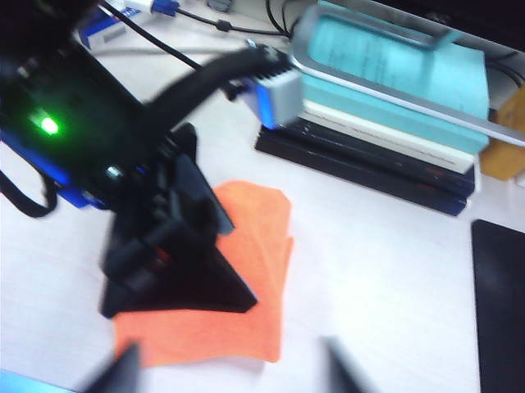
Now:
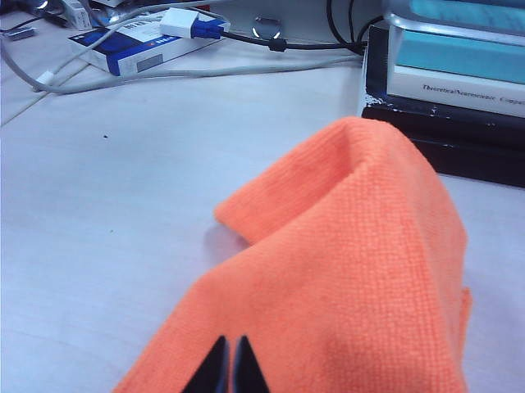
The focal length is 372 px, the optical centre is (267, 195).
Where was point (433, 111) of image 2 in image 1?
[305, 130]
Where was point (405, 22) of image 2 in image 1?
[298, 64]
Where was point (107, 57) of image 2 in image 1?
[81, 31]
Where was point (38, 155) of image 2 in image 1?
hidden
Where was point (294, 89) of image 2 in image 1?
hidden
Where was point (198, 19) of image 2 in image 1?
out of view
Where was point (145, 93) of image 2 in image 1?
[110, 69]
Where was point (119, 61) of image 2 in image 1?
[89, 37]
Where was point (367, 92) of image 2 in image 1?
hidden
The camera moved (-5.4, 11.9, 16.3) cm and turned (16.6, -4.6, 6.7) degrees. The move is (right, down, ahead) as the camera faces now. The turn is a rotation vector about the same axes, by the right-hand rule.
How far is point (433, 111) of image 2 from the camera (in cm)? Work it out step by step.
Match in image 1: (305, 130)
Lens distortion: small
With the camera's turn undone = (305, 130) rotated by (-16.6, 4.6, -6.7) degrees = (334, 233)
Disparity in y = 233 - 111 = 122 px
Pixels from centre = 233 - 195 = 38 px
Depth = (focal length × move down - pixels from centre × move ahead) / disparity = (372 × 11.9 - 38 × 16.3) / 122 = (4426.8 - 619.4) / 122 = 3807.4 / 122 = 31.2 cm
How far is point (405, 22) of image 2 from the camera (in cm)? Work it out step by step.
Match in image 1: (298, 64)
Lens distortion: small
With the camera's turn undone = (298, 64) rotated by (-16.6, 4.6, -6.7) degrees = (317, 172)
Disparity in y = 172 - 22 = 150 px
Pixels from centre = 172 - 195 = -23 px
Depth = (focal length × move down - pixels from centre × move ahead) / disparity = (372 × 11.9 - (-23) × 16.3) / 150 = (4426.8 - (-374.9)) / 150 = 4801.7 / 150 = 32.0 cm
